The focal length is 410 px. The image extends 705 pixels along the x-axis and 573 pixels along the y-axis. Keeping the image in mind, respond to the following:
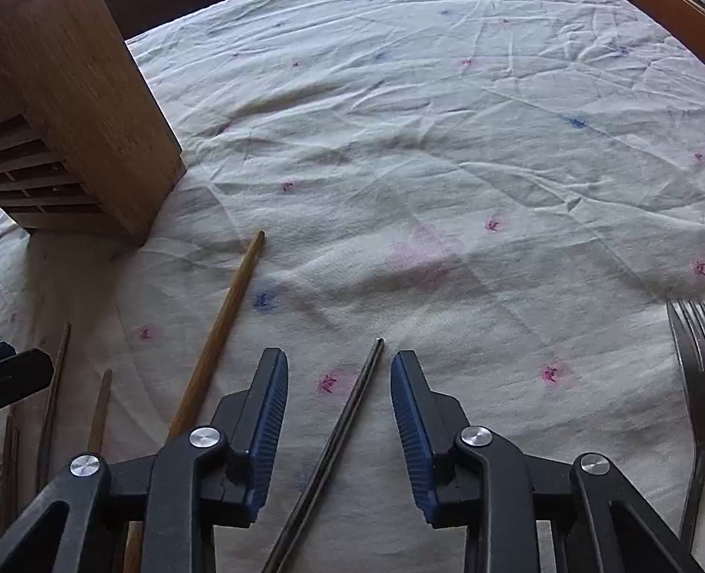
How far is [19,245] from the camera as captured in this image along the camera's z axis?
0.229 metres

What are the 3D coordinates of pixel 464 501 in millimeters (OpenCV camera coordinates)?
(21, 40, 66)

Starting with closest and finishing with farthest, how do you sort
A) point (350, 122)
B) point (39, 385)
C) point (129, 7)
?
point (39, 385) < point (350, 122) < point (129, 7)

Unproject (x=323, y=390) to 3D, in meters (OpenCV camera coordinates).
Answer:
(-0.010, 0.036, 0.136)

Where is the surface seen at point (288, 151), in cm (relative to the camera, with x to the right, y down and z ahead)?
(-3.3, -7.1, 20.3)

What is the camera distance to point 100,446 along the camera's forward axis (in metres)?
0.139

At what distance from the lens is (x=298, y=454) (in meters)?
0.127

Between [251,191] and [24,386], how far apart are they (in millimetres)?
146

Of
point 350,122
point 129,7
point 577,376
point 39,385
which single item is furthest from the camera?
point 129,7

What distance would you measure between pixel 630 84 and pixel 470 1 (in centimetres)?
15.3

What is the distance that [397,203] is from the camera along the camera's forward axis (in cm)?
16.9

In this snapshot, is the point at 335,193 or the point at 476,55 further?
the point at 476,55

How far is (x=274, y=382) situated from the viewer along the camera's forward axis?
4.02 inches

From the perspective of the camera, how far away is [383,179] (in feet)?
0.583

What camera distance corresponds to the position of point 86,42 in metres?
0.130

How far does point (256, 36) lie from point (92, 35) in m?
0.196

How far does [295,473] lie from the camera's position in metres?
0.123

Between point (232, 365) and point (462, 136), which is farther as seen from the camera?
point (462, 136)

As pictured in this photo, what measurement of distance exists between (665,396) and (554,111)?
0.482ft

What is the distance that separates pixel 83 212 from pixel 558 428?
0.236 m

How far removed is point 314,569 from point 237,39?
37.5 centimetres

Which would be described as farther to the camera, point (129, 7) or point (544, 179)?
point (129, 7)

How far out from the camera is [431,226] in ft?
0.525
